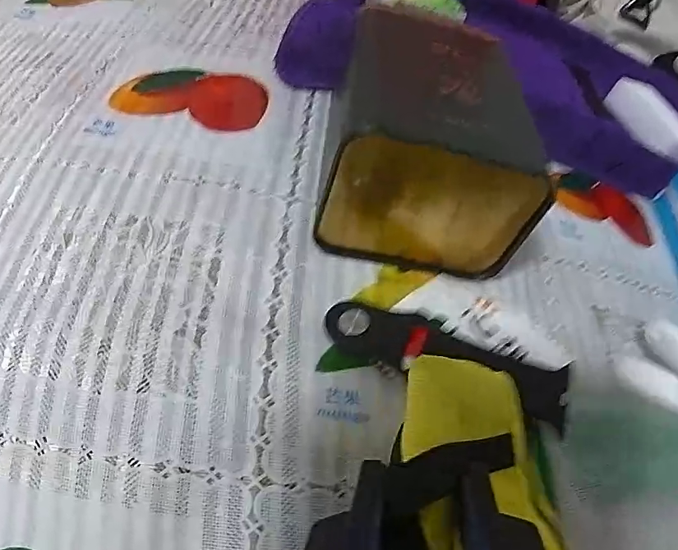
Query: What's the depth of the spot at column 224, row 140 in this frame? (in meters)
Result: 0.229 m from the camera.
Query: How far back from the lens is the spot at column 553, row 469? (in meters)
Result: It's 0.163 m away.
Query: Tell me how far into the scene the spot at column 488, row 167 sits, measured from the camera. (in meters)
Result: That's 0.164 m.
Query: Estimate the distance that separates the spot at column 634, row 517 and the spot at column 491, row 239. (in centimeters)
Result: Close to 12.7 cm.
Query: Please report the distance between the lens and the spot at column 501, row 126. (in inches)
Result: The spot at column 501, row 126 sits about 7.0 in away.
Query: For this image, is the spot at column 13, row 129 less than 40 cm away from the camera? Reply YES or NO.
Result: YES
